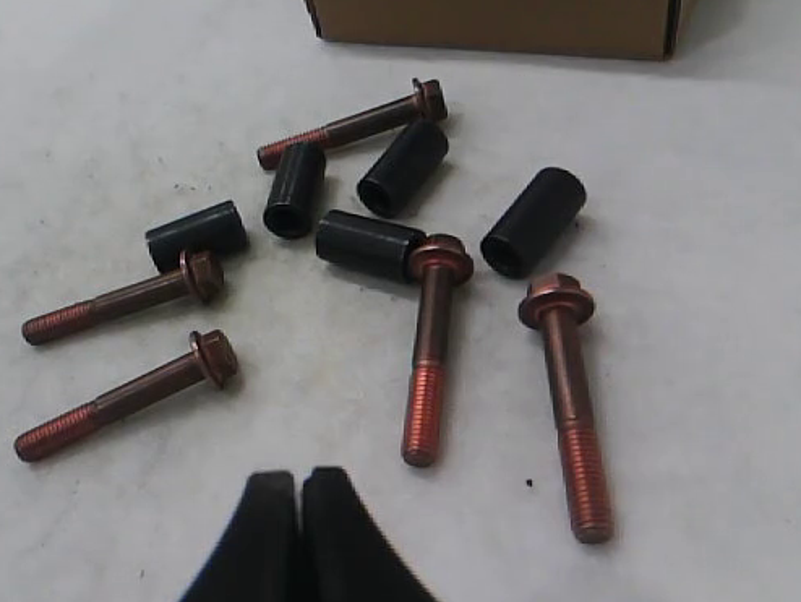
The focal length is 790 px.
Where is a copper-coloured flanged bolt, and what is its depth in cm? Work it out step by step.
Position in the image: (198, 276)
Opposite edges: (32, 318), (221, 270)
Span in pixels = √((221 - 32)² + (318 - 270)²) = 195 px
True span ≈ 6.9 cm
Distance = focal length · true span / span in pixels = 790 · 6.9 / 195 = 28.0 cm
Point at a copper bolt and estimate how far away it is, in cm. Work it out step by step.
Position in the image: (425, 104)
Opposite edges: (260, 148), (442, 95)
Span in pixels = √((442 - 260)² + (148 - 95)²) = 190 px
True span ≈ 7.1 cm
Distance = focal length · true span / span in pixels = 790 · 7.1 / 190 = 29.5 cm
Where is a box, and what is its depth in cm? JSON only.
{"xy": [558, 7], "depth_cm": 30.0}
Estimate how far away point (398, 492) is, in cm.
21.2
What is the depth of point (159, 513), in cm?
22.6
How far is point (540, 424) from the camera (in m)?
0.21
